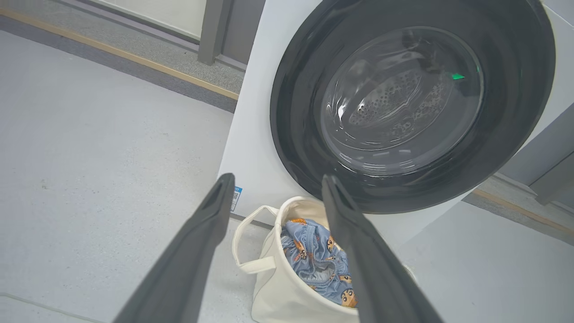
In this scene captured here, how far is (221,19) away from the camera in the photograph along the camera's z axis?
97.8cm

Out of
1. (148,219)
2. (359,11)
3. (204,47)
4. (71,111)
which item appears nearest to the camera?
(359,11)

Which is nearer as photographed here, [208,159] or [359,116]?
[359,116]

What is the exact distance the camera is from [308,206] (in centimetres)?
54.9

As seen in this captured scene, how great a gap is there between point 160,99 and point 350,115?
877 millimetres

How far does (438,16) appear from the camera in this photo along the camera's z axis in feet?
1.01

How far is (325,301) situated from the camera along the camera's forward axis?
14.34 inches

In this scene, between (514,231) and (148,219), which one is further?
(514,231)

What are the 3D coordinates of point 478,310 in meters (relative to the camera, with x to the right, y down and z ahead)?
(0.691, 0.550, 0.738)

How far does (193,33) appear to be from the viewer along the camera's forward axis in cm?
107.8

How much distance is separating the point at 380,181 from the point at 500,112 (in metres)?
0.25

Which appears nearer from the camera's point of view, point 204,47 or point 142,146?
point 142,146

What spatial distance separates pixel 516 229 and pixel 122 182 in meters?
2.15

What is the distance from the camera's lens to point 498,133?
15.69 inches

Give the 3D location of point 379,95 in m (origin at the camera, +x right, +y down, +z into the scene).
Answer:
(0.187, -0.120, 0.431)

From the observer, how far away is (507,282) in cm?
91.8

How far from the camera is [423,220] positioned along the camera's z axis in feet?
1.94

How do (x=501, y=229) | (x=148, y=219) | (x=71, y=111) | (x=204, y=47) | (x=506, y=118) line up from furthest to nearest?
(x=501, y=229), (x=204, y=47), (x=71, y=111), (x=148, y=219), (x=506, y=118)

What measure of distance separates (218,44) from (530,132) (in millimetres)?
1153

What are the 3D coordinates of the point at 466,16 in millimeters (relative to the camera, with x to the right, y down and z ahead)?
(263, -203, 302)

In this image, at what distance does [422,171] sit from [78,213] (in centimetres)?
78.9

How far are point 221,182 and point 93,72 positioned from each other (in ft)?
3.96

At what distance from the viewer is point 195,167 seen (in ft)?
2.45
